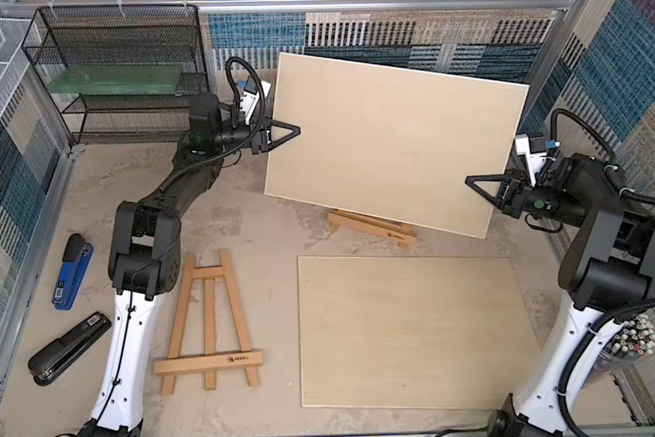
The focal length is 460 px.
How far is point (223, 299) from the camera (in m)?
0.94
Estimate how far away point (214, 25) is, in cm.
102.6
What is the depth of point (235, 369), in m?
0.85
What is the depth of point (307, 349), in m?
0.87
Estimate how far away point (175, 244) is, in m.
0.68
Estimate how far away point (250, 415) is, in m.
0.81
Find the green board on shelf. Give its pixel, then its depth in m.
(77, 78), 1.007 m
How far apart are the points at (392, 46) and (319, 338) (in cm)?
67.2
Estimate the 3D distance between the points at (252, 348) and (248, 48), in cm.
65.5
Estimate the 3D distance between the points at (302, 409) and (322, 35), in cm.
77.5
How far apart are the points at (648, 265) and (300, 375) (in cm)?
55.2
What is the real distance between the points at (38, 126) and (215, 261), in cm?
57.1
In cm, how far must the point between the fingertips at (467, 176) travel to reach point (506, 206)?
8.8
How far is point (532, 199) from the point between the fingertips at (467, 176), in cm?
11.6
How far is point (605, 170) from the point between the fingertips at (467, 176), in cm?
21.8
